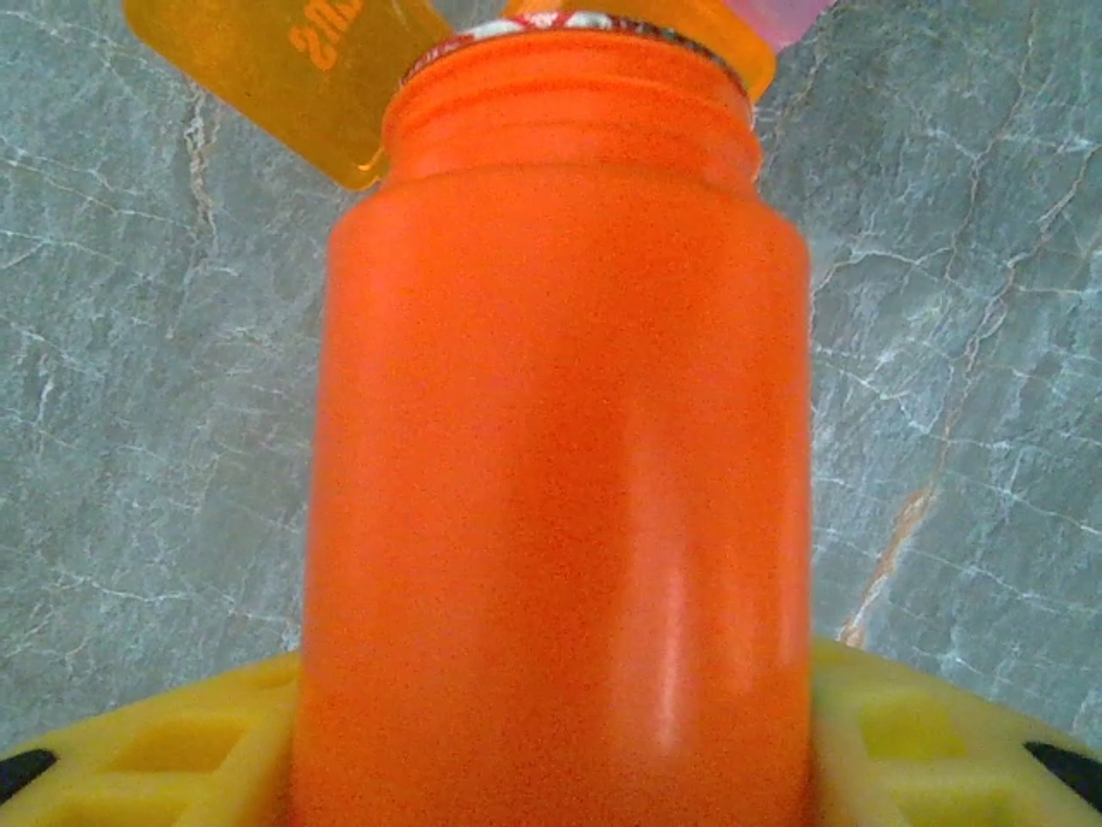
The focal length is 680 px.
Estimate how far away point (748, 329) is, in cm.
6.1
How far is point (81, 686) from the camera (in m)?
0.142
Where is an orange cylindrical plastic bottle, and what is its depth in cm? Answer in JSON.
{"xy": [557, 628], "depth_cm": 5.5}
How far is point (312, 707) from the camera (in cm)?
6.2
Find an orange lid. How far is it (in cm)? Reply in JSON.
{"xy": [312, 69], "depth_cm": 8.9}
